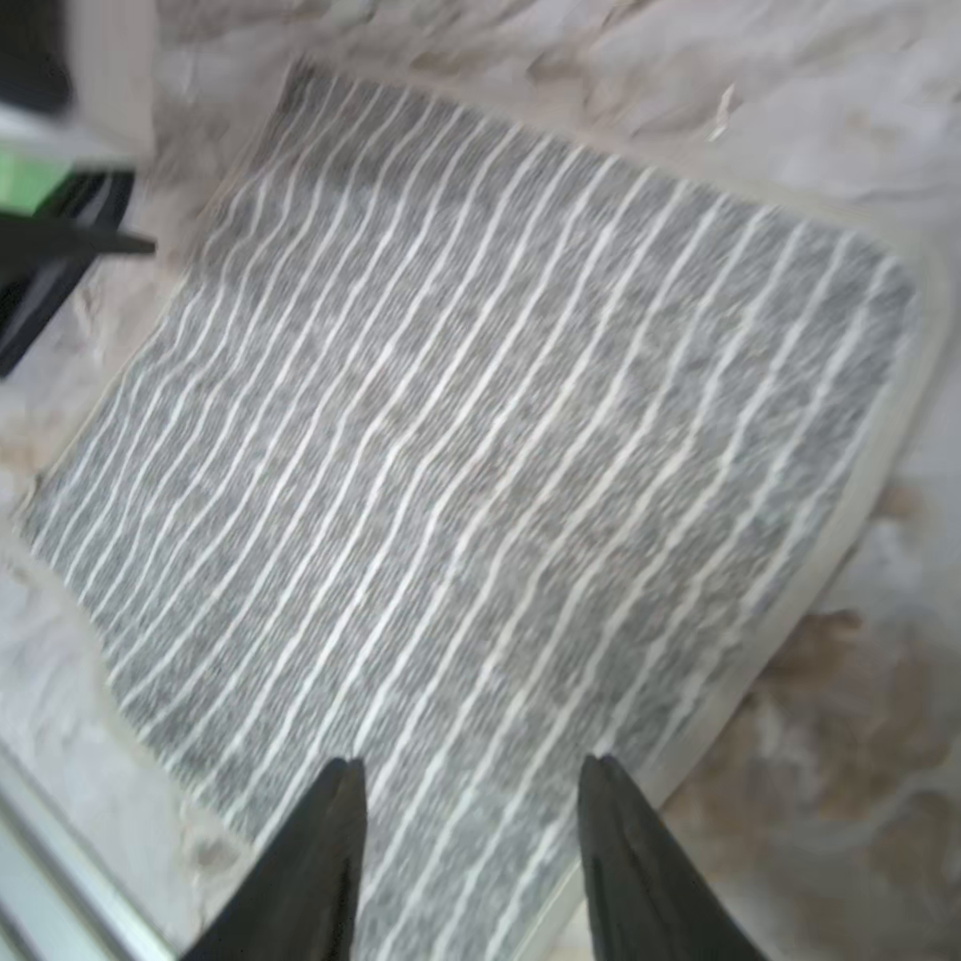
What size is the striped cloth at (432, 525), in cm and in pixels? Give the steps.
Physical size ≈ 24.2 cm
Opposite edges: (245, 835), (649, 168)
Apparent size = √((649 - 245)² + (835 - 168)²) = 780 px
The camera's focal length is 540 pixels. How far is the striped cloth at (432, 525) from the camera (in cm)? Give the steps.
Depth = focal length × physical size / apparent size = 540 × 24.2 / 780 = 16.8 cm
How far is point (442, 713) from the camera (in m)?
0.164
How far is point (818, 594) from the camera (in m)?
0.135
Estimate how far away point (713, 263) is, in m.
0.158
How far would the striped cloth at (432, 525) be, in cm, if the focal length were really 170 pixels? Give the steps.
Depth = focal length × physical size / apparent size = 170 × 24.2 / 780 = 5.3 cm
